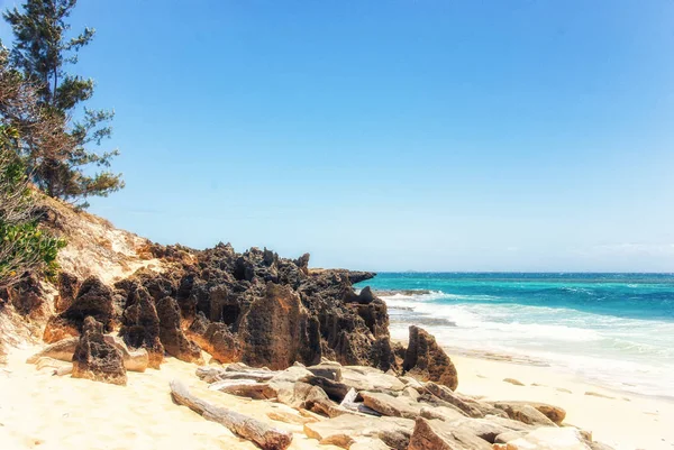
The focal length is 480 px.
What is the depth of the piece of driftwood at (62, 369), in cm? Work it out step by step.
Edges: (52, 372), (73, 368)
Real size: about 27.5 cm
Apparent size = sqrt((73 - 52)^2 + (372 - 368)^2) = 21 px
Depth = focal length * real size / apparent size = 480 * 27.5 / 21 = 628.6 cm
